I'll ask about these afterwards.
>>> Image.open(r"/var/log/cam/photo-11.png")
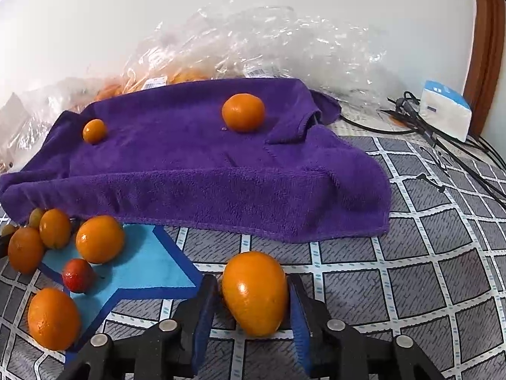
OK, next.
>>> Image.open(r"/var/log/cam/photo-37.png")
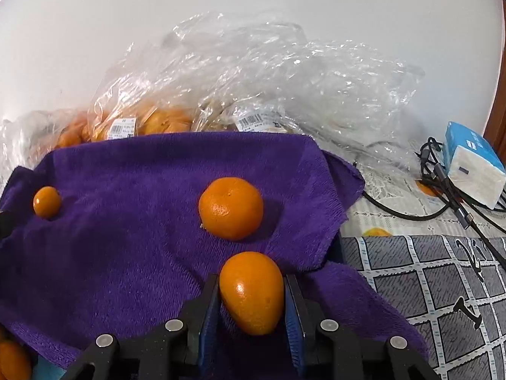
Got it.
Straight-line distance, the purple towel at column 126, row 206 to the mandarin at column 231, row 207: 11 centimeters.
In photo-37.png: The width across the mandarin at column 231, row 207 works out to 4 centimeters.
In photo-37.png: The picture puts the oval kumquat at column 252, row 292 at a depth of 10 centimeters.
